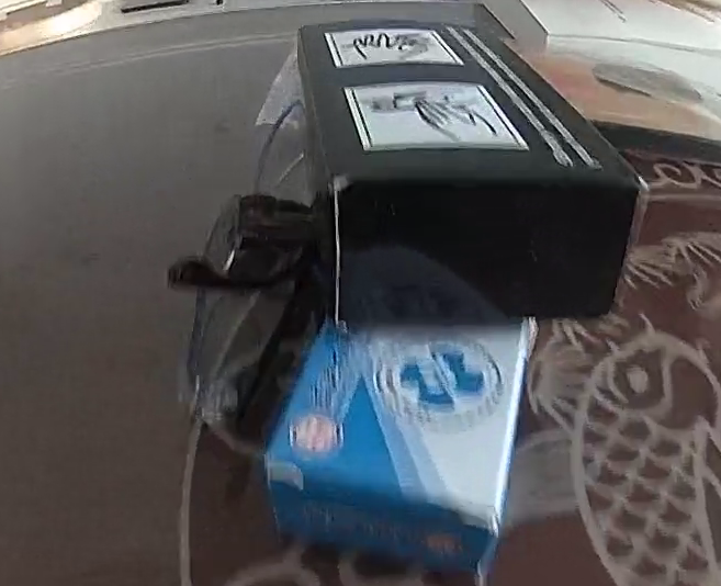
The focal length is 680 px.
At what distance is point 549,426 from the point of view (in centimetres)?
14.7

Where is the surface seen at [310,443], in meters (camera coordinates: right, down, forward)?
(-0.009, 0.025, 0.112)

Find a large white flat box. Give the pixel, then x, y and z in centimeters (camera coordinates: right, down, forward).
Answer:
(679, 36), at (16.4, -14.6, 31.6)

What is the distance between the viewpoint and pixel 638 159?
250 mm

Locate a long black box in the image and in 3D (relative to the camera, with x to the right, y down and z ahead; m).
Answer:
(460, 168), at (0.017, -0.022, 0.114)

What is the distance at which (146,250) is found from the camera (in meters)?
0.199

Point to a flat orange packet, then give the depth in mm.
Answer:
[646,91], 277 mm

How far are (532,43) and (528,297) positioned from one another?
242 millimetres

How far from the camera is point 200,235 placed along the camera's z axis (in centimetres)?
20.4

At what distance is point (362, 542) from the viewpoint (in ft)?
0.378

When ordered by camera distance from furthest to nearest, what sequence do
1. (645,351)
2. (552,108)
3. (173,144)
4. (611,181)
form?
(173,144) → (645,351) → (552,108) → (611,181)

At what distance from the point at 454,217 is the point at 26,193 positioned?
0.185m

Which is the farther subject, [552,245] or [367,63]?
[367,63]

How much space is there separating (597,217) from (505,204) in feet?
0.060

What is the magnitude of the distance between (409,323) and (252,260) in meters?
0.044

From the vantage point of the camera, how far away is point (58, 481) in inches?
5.33

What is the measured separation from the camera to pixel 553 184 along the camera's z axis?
115mm

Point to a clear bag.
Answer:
(251, 267)

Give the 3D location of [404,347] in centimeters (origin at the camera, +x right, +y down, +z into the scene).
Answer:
(0.8, 1.0, 13.1)

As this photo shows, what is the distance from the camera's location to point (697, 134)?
250mm

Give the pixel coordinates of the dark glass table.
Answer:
(43, 486)

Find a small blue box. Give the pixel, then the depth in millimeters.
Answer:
(400, 442), 112 millimeters
